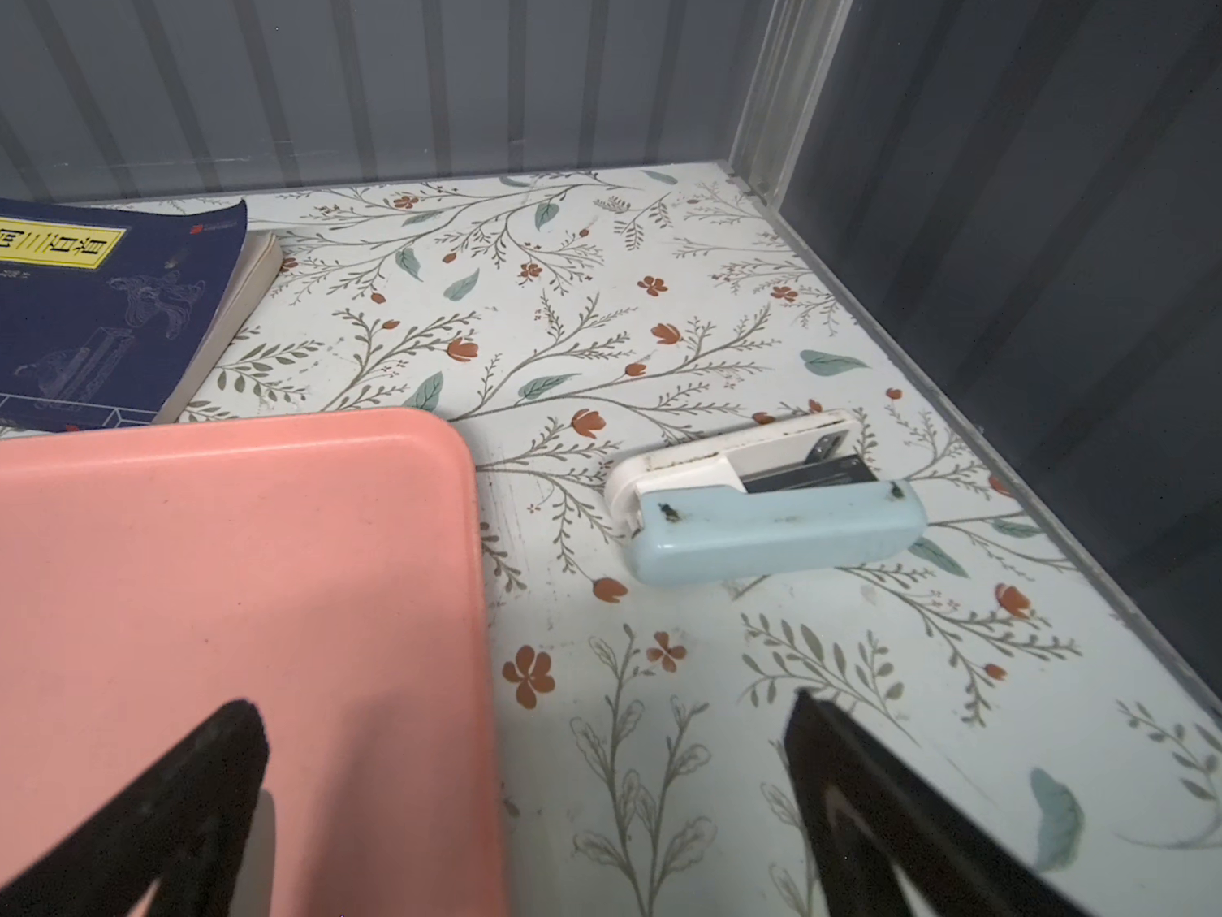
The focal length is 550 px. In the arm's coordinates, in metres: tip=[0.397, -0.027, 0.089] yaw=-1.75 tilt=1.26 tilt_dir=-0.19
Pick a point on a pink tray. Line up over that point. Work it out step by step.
Pink tray: pixel (118, 573)
Where the gripper would land: (528, 833)
Error right in the picture ≈ -0.142 m
Error up in the picture ≈ 0.065 m
Picture right, in the arm's axes = (cos(yaw), sin(yaw)) = (cos(-1.75), sin(-1.75)) = (-0.178, -0.984)
Picture up, in the arm's axes = (-sin(yaw), cos(yaw)) = (0.984, -0.178)
Move = error right × picture right + error up × picture up = -0.142 × (-0.178, -0.984) + 0.065 × (0.984, -0.178) = (0.089, 0.128) m
Goal = tip + move = (0.397, -0.027) + (0.089, 0.128) = (0.486, 0.101) m
Length of the move = √(0.089² + 0.128²) = 0.156 m
Lined up already (within 0.02 m)? 0.156 ≥ 0.02, so no
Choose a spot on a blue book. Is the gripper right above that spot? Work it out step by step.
Blue book: pixel (25, 305)
Where the gripper would land: (528, 833)
Error right in the picture ≈ -0.245 m
Error up in the picture ≈ 0.188 m
Picture right, in the arm's axes = (cos(yaw), sin(yaw)) = (cos(-1.75), sin(-1.75)) = (-0.178, -0.984)
Picture up, in the arm's axes = (-sin(yaw), cos(yaw)) = (0.984, -0.178)
Move = error right × picture right + error up × picture up = -0.245 × (-0.178, -0.984) + 0.188 × (0.984, -0.178) = (0.229, 0.208) m
Goal = tip + move = (0.397, -0.027) + (0.229, 0.208) = (0.626, 0.181) m
Length of the move = √(0.229² + 0.208²) = 0.309 m
Lined up (within 0.02 m)? 0.309 ≥ 0.02, so no
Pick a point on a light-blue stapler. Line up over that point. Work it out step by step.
Light-blue stapler: pixel (760, 508)
Where the gripper would land: (528, 833)
Error right in the picture ≈ 0.075 m
Error up in the picture ≈ 0.080 m
Picture right, in the arm's axes = (cos(yaw), sin(yaw)) = (cos(-1.75), sin(-1.75)) = (-0.178, -0.984)
Picture up, in the arm's axes = (-sin(yaw), cos(yaw)) = (0.984, -0.178)
Move = error right × picture right + error up × picture up = 0.075 × (-0.178, -0.984) + 0.080 × (0.984, -0.178) = (0.065, -0.088) m
Goal = tip + move = (0.397, -0.027) + (0.065, -0.088) = (0.462, -0.115) m
Length of the move = √(0.065² + (-0.088)²) = 0.109 m
Lined up already (within 0.02 m)? 0.109 ≥ 0.02, so no
